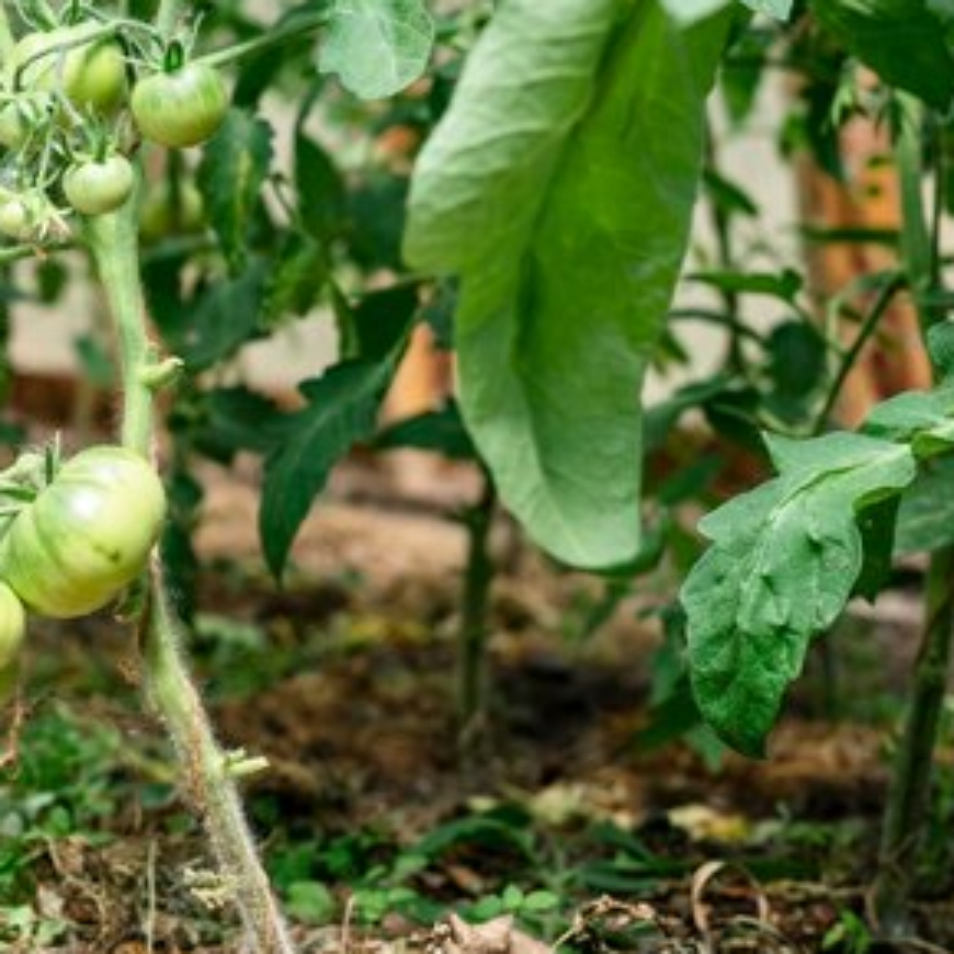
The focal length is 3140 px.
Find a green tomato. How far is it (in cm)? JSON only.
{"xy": [83, 534], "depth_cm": 105.0}
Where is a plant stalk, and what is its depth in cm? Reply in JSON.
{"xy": [169, 652], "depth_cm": 111.4}
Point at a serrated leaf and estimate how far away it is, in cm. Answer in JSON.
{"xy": [781, 577], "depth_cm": 105.7}
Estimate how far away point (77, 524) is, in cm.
105.1
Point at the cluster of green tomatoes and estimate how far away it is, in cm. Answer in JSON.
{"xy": [11, 574], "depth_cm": 108.6}
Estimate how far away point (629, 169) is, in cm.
95.5
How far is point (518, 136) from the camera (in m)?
0.932
